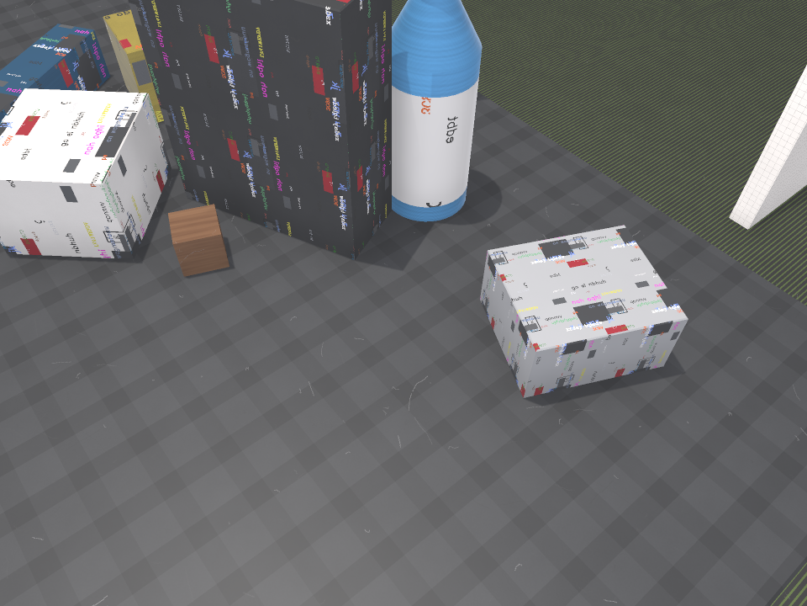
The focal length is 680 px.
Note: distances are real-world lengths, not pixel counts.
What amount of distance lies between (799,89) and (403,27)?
1.259m

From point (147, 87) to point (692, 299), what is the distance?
47.6 centimetres

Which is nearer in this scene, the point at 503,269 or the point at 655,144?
the point at 503,269

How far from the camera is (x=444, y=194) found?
0.521 metres

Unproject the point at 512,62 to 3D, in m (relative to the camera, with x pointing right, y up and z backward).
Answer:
(0.334, 0.736, -2.100)

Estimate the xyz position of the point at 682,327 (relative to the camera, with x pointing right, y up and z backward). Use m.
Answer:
(0.171, -0.015, -0.420)

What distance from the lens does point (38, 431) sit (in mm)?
416

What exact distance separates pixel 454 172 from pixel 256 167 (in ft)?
0.473

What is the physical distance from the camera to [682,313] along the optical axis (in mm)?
416

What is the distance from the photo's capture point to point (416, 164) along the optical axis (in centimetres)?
49.8

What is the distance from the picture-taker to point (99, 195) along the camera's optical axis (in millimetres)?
461

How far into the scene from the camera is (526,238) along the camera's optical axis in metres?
0.529

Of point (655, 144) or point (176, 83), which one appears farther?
point (655, 144)

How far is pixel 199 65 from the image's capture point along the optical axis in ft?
1.445

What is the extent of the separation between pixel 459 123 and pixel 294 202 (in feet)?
0.426

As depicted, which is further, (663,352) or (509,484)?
(663,352)

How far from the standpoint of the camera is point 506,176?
0.576 m
